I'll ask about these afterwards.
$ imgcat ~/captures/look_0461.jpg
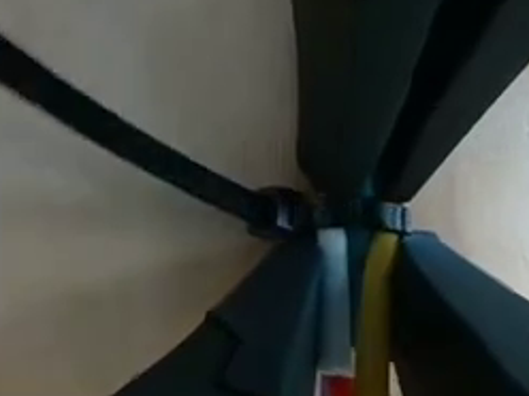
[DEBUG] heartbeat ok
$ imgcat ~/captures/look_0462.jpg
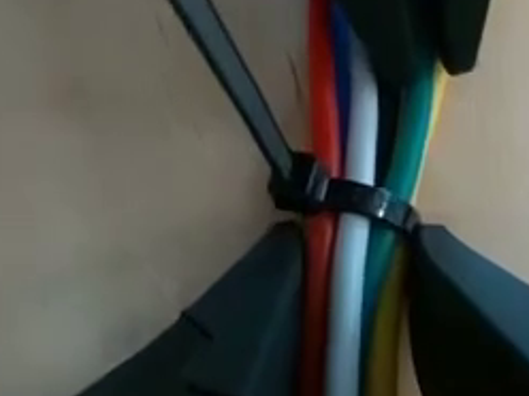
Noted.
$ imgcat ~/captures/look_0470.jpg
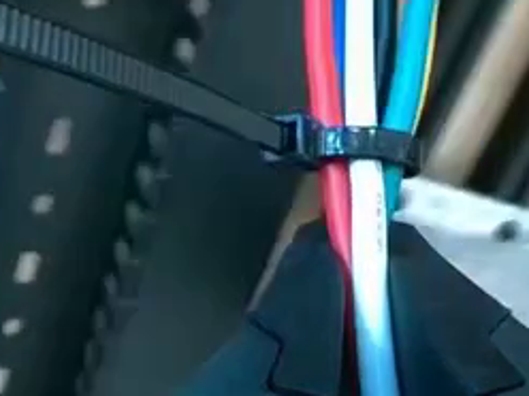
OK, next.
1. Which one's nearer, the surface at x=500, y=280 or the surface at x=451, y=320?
the surface at x=451, y=320
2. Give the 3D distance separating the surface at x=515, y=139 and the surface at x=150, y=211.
13.4 cm
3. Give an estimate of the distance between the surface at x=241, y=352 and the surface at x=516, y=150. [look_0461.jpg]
7.2 cm
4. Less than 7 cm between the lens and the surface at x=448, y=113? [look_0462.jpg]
no
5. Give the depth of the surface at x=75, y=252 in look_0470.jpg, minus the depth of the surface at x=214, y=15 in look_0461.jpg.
11.7 cm
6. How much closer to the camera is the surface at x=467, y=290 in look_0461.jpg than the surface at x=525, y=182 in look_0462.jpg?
3.0 cm
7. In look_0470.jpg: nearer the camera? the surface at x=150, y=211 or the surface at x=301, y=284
the surface at x=301, y=284
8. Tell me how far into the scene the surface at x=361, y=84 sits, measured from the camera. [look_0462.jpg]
10.6 cm
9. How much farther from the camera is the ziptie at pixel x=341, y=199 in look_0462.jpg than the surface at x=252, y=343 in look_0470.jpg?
3.0 cm
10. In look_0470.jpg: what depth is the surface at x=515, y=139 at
25.0 cm
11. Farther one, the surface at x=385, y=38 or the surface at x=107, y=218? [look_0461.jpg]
the surface at x=107, y=218
